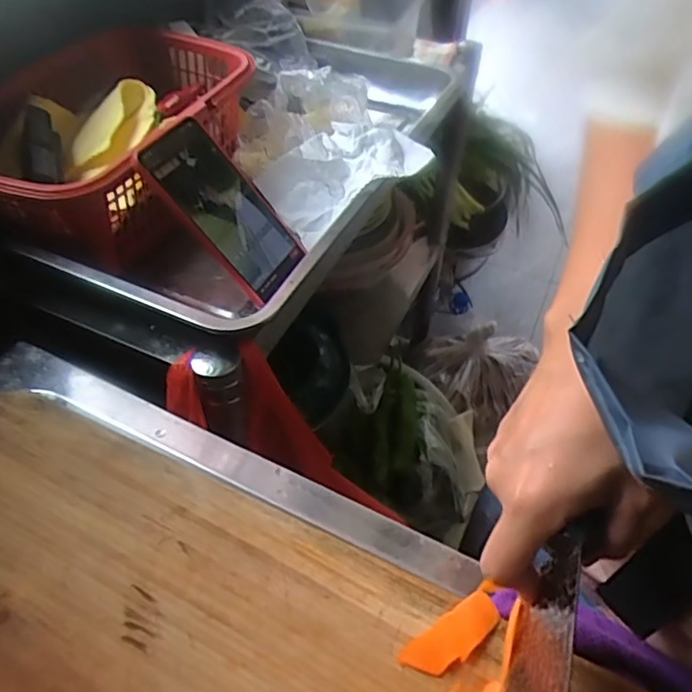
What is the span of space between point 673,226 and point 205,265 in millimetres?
427

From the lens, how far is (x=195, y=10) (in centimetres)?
64.6

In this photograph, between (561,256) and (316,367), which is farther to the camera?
(561,256)

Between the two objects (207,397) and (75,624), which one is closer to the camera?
(75,624)

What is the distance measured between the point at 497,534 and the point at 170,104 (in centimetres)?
46.9

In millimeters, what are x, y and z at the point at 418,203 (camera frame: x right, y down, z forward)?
(125, -244, 1034)

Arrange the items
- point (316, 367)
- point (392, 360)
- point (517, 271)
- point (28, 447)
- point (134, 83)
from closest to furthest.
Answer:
point (28, 447) → point (134, 83) → point (316, 367) → point (392, 360) → point (517, 271)

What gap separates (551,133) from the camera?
166.0cm

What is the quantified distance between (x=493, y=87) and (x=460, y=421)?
831 mm

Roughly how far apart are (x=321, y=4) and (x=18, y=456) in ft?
2.117

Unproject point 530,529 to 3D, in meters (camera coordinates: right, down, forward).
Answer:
(0.079, 0.078, 0.256)

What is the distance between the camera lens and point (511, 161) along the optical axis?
4.438 ft

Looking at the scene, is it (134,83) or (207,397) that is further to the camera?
(134,83)

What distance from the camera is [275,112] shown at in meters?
0.607

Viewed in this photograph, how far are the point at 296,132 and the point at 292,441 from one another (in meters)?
0.298

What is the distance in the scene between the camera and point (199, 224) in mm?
475

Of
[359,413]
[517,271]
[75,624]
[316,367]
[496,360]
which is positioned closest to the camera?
[75,624]

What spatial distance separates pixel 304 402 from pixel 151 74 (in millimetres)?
374

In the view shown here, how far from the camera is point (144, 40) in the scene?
1.869 ft

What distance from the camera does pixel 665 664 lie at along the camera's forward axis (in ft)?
1.087

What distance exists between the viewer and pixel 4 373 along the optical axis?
470 millimetres

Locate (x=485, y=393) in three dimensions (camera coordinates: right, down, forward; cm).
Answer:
(25.3, 8.6, 108.8)

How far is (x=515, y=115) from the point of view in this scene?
155.4 centimetres
